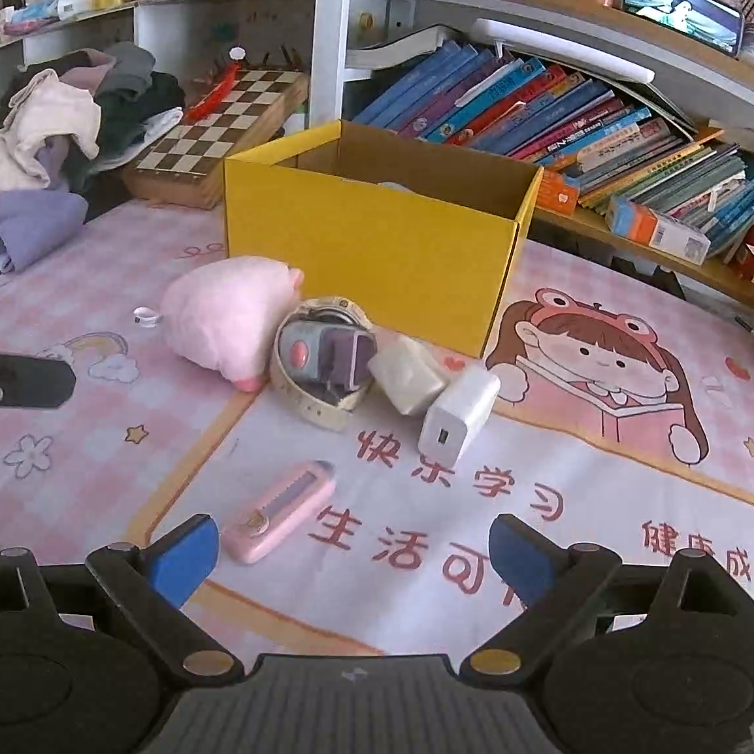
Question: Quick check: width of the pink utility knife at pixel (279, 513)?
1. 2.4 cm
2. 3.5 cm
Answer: 1. 2.4 cm

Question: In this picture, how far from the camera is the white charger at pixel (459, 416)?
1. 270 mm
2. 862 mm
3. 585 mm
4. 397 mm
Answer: 1. 270 mm

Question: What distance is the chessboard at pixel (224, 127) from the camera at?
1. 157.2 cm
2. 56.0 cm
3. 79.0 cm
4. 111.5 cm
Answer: 2. 56.0 cm

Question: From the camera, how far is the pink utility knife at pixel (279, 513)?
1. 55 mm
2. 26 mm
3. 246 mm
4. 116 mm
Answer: 3. 246 mm

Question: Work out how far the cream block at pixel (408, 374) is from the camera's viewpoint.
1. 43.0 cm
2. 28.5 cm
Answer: 2. 28.5 cm

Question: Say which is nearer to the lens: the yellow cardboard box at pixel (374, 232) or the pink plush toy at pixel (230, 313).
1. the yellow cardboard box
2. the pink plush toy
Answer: 2. the pink plush toy

